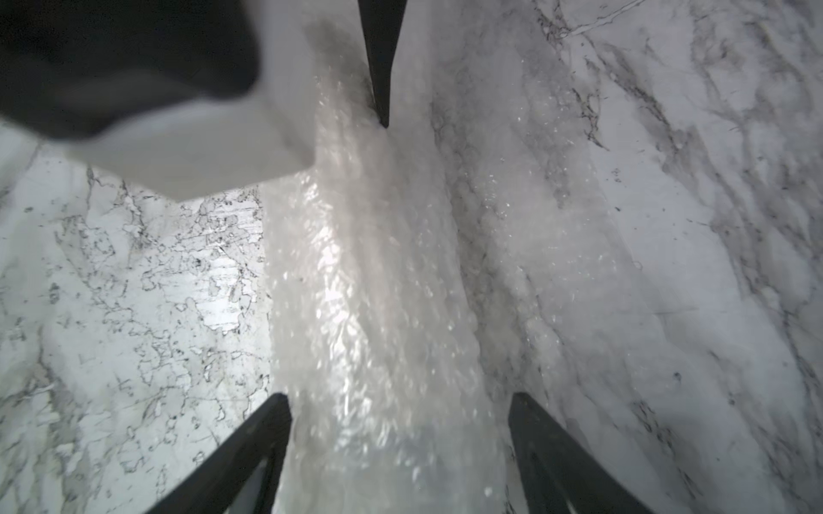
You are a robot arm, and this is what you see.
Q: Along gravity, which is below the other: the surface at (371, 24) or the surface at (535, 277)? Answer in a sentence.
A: Of the surface at (371, 24) and the surface at (535, 277), the surface at (535, 277) is lower.
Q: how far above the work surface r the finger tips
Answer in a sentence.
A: The fingertips are 7.2 centimetres off the work surface.
